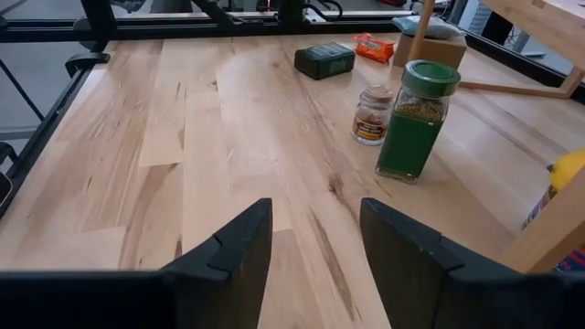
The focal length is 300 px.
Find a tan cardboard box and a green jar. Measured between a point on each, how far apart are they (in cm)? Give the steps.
Tan cardboard box: pixel (443, 51), depth ≈ 48.0 cm
Green jar: pixel (431, 79), depth ≈ 23.1 cm
Difference in the image plane ≈ 18.2 cm
Depth difference = 48.0 − 23.1 = 24.9 cm
Straight-line distance = √(difference in the image plane² + depth difference²) = √(18.2² + 24.9²) = 30.8 cm
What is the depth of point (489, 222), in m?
0.261
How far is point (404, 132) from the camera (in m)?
0.261
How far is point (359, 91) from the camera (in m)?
0.441
